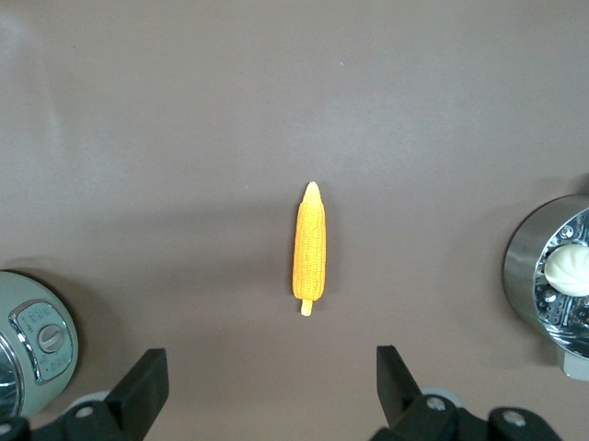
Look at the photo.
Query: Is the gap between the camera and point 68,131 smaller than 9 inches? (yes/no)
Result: No
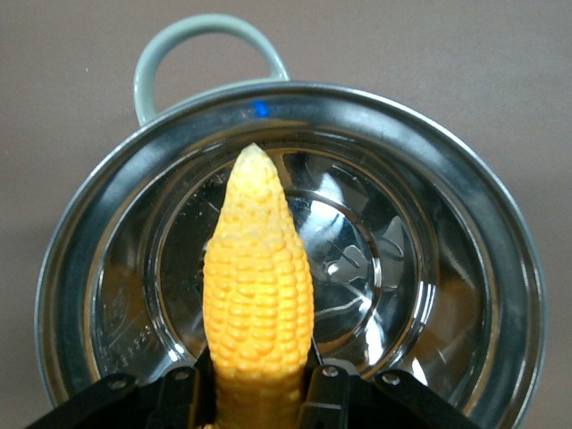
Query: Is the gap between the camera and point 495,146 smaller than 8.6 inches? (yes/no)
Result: No
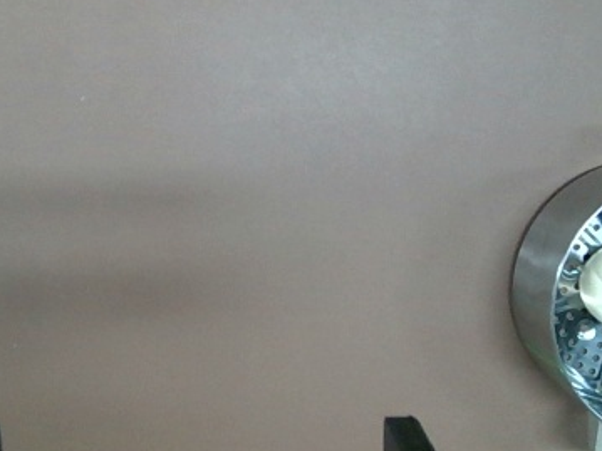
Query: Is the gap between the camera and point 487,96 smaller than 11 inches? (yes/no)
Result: No
